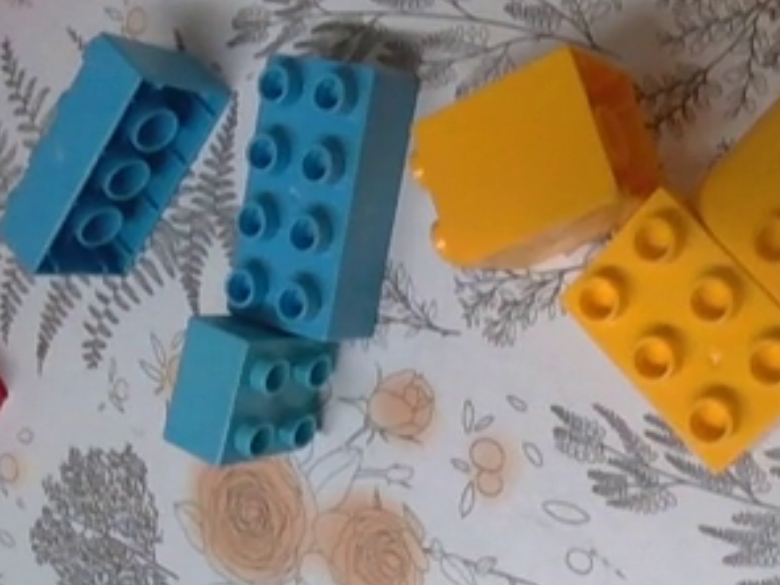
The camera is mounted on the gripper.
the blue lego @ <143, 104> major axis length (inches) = 2.6
